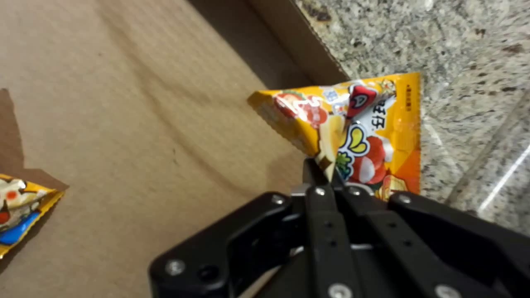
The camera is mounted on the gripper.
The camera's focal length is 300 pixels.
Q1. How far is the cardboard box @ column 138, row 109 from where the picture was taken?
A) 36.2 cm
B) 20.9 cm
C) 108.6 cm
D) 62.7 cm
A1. B) 20.9 cm

